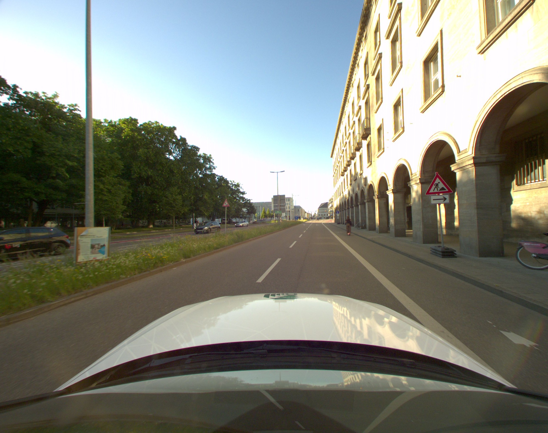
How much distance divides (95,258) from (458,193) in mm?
11585

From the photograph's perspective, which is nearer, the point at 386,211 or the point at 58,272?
the point at 58,272

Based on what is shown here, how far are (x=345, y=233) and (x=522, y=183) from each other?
1258cm

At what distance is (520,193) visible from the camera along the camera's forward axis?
350 inches

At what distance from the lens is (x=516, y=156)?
8.99m

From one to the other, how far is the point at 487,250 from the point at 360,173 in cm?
1825

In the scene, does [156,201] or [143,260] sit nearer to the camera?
[143,260]

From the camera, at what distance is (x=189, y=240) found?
30.7 ft

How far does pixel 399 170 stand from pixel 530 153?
575cm

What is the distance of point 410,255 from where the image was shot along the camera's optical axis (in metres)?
7.94

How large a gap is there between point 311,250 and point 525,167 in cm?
994

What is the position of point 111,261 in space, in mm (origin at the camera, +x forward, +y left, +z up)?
(5783, 4686, -1296)

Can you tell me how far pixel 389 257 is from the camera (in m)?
7.84

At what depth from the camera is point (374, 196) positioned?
18.5 metres

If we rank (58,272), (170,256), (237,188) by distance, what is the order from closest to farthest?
(58,272) < (170,256) < (237,188)

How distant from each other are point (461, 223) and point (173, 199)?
3267 centimetres

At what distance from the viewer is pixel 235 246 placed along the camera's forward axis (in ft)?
35.5

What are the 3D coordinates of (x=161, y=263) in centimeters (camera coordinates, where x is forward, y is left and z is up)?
(626, 355, -145)

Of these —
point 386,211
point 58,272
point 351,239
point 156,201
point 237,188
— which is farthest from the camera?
point 237,188

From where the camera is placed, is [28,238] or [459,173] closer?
[459,173]

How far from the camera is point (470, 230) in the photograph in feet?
23.6

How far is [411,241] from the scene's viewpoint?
11436 mm

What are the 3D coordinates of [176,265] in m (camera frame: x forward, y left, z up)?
(6.44, 3.18, -1.55)
